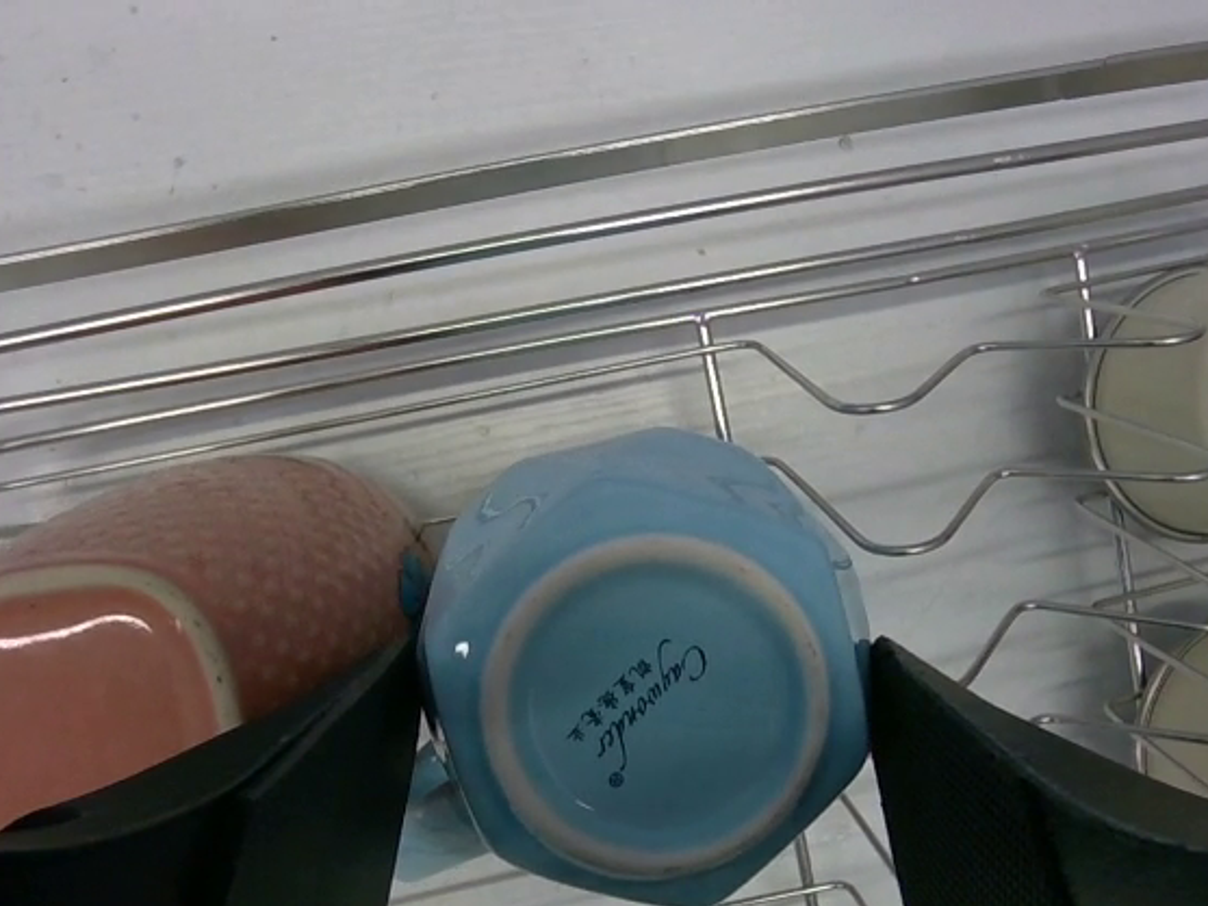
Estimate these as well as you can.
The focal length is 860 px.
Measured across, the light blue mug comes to 62 millimetres.
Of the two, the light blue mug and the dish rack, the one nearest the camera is the light blue mug.
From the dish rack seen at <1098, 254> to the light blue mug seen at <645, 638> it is 225 millimetres.
